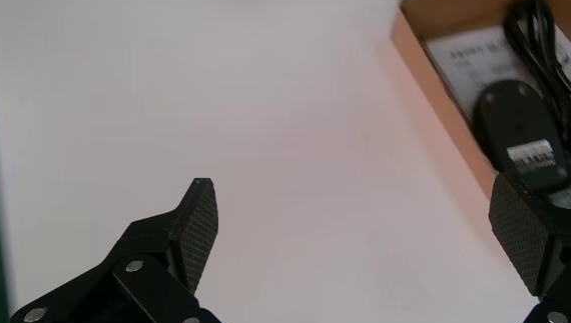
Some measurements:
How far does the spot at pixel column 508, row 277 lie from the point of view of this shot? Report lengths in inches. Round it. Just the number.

13

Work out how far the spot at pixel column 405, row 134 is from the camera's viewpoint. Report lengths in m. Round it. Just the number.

0.39

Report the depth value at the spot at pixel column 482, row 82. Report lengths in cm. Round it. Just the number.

40

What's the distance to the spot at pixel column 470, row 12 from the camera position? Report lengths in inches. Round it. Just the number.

17

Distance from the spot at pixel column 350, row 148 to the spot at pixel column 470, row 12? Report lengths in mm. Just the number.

191

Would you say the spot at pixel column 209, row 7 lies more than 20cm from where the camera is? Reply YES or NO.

YES.

